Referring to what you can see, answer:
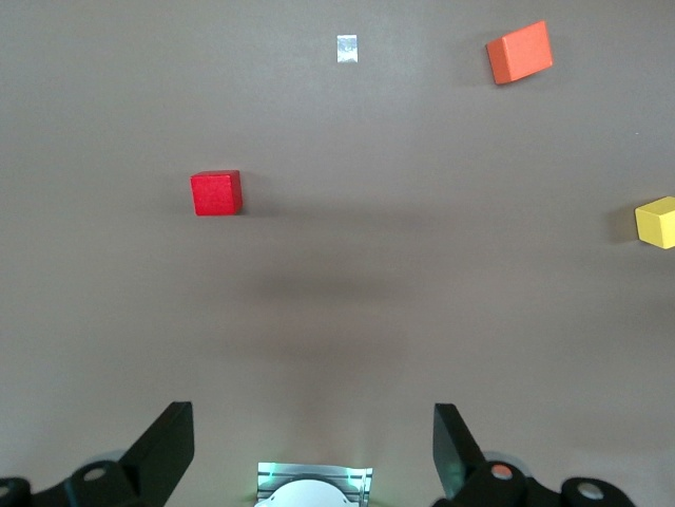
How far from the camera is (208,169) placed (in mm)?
533

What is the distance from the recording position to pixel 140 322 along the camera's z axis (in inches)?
23.46

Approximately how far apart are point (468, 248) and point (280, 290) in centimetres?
27.4

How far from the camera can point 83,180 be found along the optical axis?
531 millimetres

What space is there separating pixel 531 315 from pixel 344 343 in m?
0.283

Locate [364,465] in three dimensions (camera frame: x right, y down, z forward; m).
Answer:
(0.040, 0.350, 0.689)

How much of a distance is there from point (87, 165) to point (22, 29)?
0.161 meters

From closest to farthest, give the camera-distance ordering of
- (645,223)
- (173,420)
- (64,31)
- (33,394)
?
(173,420) → (64,31) → (645,223) → (33,394)

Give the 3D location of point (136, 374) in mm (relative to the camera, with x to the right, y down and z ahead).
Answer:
(-313, 178, 623)

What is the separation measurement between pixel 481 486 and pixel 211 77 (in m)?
0.523

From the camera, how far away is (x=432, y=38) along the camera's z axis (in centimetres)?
49.1

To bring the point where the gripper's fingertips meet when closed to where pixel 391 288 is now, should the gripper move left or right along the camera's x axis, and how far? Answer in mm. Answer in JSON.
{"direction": "right", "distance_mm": 84}

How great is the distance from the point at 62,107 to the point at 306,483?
0.659 metres

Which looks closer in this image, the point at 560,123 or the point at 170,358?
the point at 560,123

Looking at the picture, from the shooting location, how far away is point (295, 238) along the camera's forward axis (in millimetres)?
564

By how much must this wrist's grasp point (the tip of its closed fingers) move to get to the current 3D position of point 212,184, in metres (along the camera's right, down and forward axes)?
(-0.144, -0.151, 0.327)

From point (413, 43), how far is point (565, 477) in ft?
2.445

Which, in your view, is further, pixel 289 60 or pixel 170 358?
pixel 170 358

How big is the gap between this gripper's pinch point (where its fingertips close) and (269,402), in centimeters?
51.9

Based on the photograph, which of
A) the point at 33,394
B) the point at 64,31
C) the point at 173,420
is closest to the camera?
the point at 173,420

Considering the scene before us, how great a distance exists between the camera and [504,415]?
665 millimetres

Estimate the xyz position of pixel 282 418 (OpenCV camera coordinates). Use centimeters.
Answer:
(-9.4, 25.8, 65.5)

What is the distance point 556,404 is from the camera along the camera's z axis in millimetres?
660

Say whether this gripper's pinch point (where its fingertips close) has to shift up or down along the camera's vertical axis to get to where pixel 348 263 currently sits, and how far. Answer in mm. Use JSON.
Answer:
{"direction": "up", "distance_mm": 55}

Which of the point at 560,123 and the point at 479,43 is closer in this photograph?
the point at 479,43

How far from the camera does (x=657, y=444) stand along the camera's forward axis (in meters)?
0.692

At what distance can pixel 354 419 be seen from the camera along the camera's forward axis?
660 mm
